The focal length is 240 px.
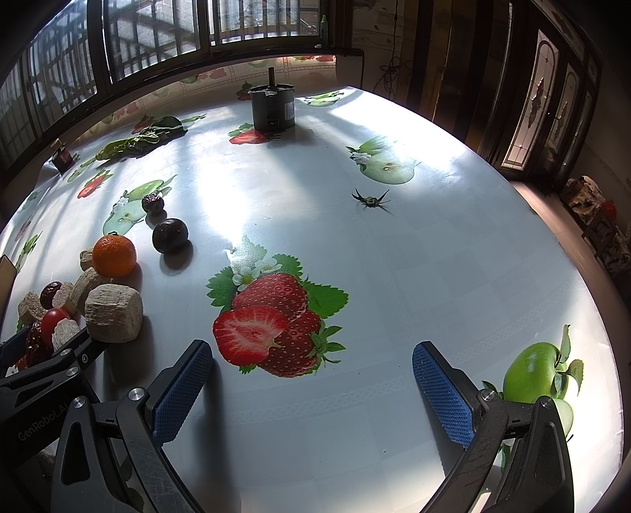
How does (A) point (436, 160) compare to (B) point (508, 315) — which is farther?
(A) point (436, 160)

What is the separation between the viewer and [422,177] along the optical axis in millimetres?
186

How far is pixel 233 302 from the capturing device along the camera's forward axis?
0.129 m

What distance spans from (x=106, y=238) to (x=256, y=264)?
11.2 cm

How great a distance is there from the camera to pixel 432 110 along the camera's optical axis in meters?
0.845

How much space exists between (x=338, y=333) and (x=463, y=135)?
4.481 ft

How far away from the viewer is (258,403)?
9.7 centimetres

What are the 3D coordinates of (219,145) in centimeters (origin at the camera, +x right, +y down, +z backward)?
(-11.6, -16.0, -25.8)

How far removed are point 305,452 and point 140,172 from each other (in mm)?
335

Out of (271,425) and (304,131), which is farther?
(304,131)

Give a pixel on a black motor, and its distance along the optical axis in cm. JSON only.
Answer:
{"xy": [273, 107], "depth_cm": 24.9}

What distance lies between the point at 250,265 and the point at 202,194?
3.90 inches

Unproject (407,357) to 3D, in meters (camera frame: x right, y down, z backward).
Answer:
(0.048, 0.042, -0.109)

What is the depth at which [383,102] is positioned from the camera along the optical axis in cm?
26.3

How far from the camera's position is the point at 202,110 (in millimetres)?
384

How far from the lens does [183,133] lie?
11.88 inches

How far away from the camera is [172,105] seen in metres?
0.396

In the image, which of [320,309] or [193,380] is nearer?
[193,380]
